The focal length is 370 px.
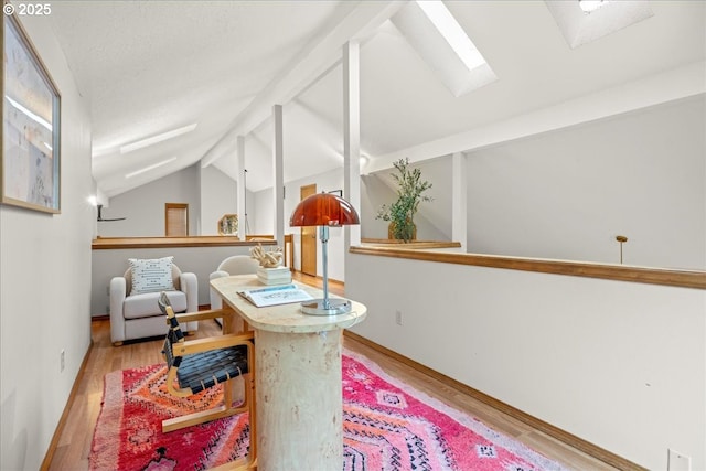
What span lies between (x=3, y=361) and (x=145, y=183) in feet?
31.9

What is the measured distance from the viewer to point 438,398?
7.34 ft

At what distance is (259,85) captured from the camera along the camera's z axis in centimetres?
449

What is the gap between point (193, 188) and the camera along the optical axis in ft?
34.0

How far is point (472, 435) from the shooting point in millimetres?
1853

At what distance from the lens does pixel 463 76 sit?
3629mm

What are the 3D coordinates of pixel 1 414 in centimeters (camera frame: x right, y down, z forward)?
(-109, 55, 113)

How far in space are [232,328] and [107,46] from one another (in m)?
1.77

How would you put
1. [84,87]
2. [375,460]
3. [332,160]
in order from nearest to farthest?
[375,460]
[84,87]
[332,160]

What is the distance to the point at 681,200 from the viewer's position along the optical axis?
10.0ft

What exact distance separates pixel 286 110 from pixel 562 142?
4068mm

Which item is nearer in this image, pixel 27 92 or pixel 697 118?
pixel 27 92

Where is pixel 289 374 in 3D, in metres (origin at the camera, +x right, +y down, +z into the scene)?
(-0.24, 0.52, 1.39)

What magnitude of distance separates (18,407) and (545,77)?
3808 millimetres

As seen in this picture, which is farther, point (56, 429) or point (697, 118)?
point (697, 118)

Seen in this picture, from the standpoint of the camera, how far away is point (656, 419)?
4.99 feet

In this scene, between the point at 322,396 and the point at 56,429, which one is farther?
the point at 56,429

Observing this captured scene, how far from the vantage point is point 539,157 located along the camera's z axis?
376cm

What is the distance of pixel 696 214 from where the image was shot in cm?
301

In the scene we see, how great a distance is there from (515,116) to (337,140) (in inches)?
111

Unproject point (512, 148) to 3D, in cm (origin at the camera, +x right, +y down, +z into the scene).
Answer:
(170, -93, 391)

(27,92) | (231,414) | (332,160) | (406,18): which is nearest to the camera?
(27,92)

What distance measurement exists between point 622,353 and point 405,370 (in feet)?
4.65
